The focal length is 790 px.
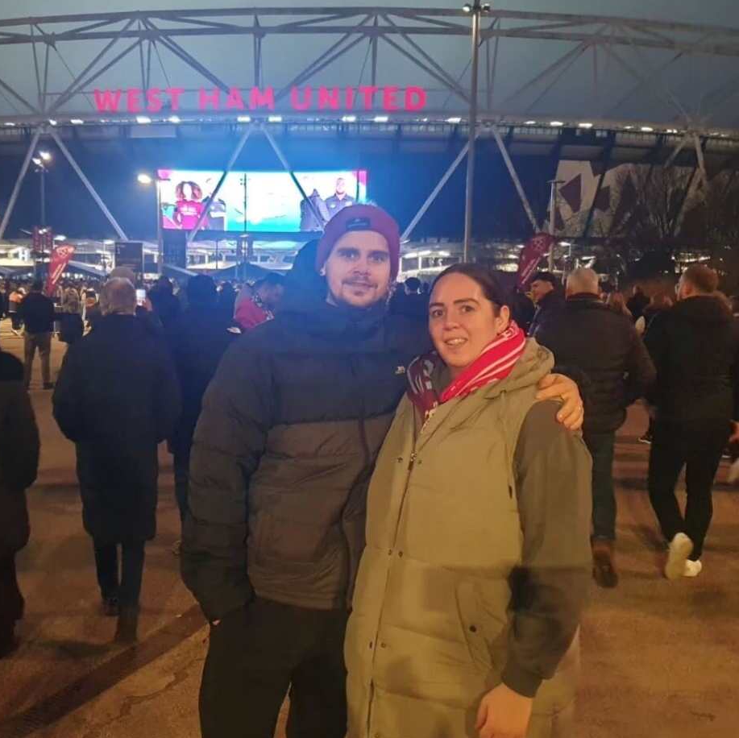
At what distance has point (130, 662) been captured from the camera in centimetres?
399

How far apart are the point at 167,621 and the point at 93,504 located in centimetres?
86

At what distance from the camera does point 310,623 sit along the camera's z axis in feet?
7.31

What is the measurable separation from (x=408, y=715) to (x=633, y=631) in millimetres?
2801

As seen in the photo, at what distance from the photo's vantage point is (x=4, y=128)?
56180mm

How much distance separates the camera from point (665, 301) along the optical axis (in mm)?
10849

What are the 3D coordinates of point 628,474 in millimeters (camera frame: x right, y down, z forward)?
(2680, 1090, 8131)

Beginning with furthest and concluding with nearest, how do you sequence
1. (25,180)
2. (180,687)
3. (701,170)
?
(25,180) > (701,170) > (180,687)

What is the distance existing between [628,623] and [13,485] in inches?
133

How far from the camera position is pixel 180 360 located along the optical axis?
5.42 m

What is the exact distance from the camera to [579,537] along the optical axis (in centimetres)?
187

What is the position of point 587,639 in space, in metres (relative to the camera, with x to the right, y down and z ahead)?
(1.19, 1.47, 4.27)

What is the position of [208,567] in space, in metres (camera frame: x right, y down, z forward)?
(-0.44, 0.54, 2.13)

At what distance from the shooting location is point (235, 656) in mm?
2202

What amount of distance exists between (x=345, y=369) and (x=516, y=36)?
136 feet

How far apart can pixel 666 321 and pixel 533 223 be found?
42.8 meters

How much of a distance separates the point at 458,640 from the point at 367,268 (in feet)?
3.50

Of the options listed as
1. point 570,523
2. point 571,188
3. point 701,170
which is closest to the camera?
point 570,523

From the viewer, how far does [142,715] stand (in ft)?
11.4

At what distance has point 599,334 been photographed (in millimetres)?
4882

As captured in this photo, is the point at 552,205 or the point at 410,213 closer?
the point at 552,205

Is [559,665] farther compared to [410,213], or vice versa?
[410,213]

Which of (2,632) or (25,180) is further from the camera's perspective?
(25,180)
